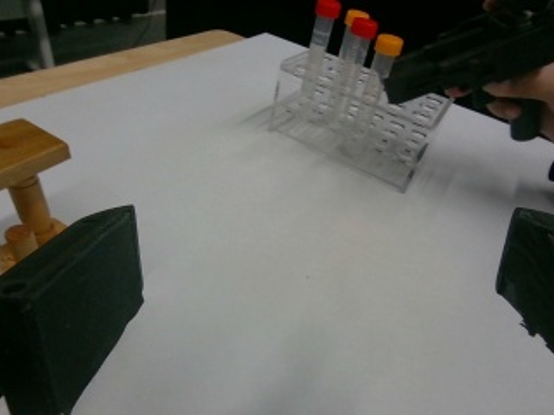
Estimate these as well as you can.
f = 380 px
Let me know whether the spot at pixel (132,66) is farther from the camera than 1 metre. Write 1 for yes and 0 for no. 0
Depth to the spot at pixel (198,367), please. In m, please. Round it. 0.20 metres
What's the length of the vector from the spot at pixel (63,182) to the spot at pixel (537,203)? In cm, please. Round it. 44 centimetres
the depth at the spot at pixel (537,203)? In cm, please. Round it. 38 centimetres
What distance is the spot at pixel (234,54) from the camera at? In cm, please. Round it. 55 centimetres
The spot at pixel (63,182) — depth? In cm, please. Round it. 28 centimetres
